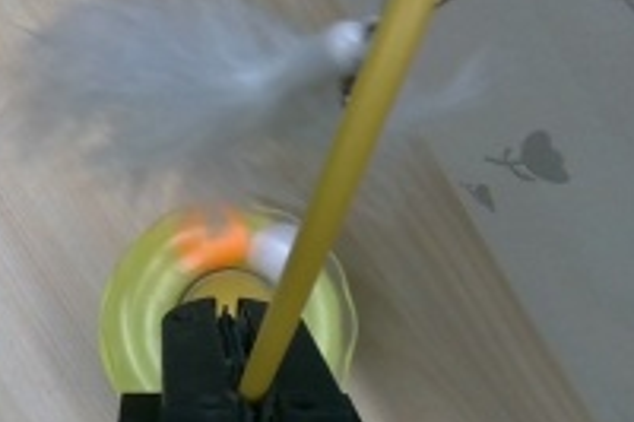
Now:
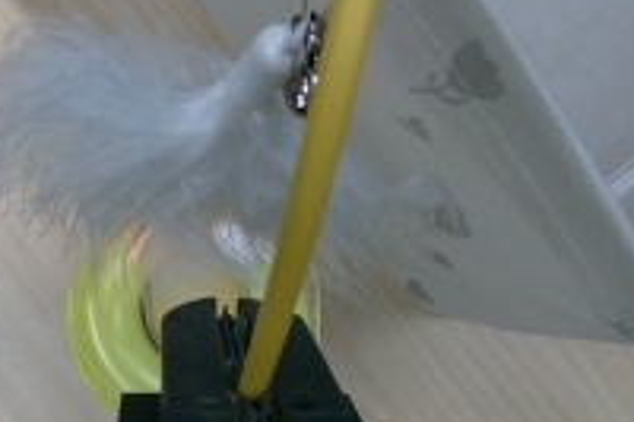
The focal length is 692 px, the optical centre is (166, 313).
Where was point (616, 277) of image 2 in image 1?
out of view
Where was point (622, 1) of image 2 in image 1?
out of view
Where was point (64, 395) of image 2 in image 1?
out of view
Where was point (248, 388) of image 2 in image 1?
on the gripper
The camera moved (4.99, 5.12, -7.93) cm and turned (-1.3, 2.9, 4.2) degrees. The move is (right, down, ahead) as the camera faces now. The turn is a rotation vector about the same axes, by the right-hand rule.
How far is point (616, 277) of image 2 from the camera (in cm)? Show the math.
Same point in image 1: out of view, so can't triangulate
Depth: about 19.9 cm
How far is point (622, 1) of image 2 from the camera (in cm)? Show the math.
Same point in image 1: out of view, so can't triangulate
Depth: about 37.0 cm
